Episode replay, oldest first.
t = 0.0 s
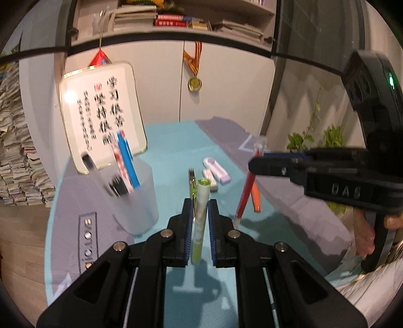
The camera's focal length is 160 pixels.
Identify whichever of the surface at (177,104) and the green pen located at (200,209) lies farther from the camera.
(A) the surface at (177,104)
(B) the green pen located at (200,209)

A

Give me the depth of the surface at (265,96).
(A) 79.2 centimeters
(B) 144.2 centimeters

A

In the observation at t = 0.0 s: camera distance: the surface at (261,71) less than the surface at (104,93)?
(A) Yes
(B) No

B

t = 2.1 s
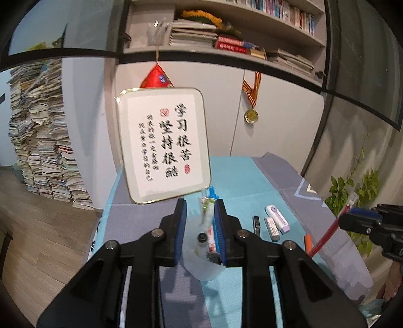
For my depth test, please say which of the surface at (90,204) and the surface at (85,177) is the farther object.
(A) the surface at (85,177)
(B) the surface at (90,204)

B

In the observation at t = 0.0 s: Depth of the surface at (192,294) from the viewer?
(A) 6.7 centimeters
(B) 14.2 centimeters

B

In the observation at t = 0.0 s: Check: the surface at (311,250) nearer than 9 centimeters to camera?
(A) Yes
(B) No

B

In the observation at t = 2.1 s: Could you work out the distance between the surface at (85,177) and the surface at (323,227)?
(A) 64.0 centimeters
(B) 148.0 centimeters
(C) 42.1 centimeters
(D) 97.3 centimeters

D

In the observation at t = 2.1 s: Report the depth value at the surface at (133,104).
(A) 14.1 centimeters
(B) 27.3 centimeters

B

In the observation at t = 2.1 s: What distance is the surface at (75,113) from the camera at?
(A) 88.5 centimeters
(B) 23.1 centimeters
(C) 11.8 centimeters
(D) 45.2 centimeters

D

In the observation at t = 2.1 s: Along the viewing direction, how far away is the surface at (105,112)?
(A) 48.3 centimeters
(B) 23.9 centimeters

A

